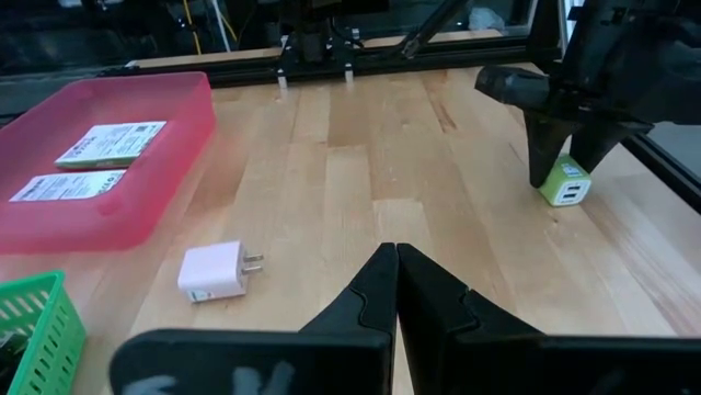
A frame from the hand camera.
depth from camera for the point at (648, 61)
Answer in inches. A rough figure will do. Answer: 9 inches, roughly.
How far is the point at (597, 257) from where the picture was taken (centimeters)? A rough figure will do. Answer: It's about 28 centimeters away.
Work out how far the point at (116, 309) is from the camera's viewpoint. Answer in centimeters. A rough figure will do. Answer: 27 centimeters or so.
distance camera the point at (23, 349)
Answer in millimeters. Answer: Around 237 millimeters.
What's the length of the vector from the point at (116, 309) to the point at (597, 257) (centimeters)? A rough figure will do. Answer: About 38 centimeters apart.
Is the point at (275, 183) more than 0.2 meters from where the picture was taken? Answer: yes
